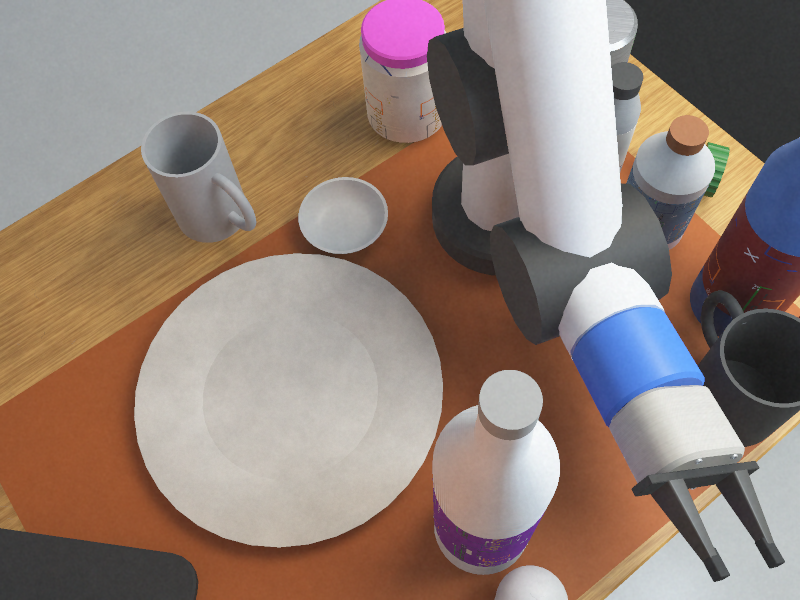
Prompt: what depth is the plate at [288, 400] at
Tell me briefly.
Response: 71.5 cm or so.

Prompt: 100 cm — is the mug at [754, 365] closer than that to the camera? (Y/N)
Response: Y

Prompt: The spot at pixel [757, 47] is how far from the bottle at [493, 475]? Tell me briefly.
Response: Estimated: 76.1 cm.

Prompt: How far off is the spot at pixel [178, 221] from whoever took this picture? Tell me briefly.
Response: About 77.6 cm.

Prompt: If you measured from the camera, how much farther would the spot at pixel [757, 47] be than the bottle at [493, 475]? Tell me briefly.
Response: by 53.4 cm

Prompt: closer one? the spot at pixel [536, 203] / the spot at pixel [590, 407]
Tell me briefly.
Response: That's the spot at pixel [536, 203].

